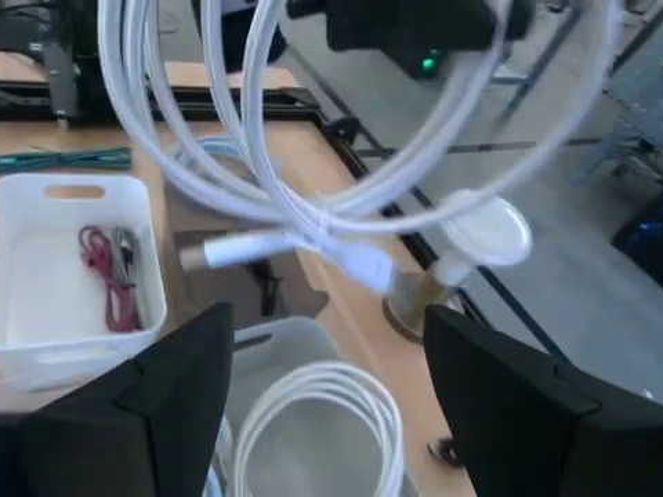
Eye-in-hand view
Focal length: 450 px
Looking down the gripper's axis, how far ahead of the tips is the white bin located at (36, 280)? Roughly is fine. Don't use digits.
thirty-one centimetres
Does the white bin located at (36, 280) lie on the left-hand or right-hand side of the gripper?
left
